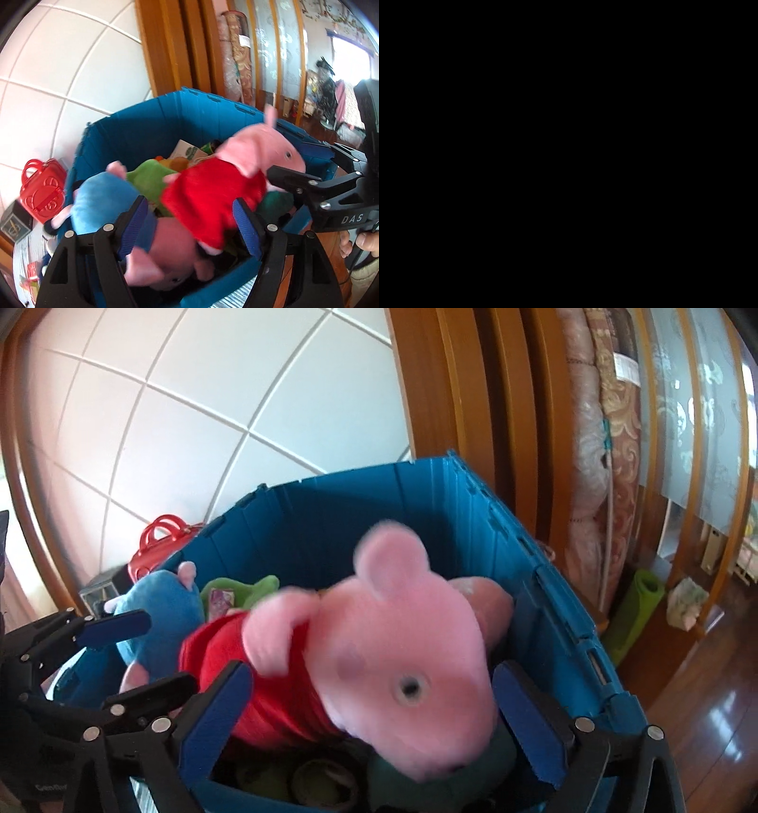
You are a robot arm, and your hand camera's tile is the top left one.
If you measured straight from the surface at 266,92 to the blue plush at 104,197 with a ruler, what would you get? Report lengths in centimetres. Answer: 148.4 centimeters
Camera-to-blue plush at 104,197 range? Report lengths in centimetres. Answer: 12.5 centimeters
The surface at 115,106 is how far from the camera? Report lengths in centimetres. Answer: 64.6 centimeters
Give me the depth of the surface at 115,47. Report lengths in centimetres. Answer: 48.5 centimeters
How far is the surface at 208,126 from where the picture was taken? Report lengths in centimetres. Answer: 45.5 centimeters
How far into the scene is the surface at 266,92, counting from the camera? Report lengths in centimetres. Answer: 114.7 centimeters
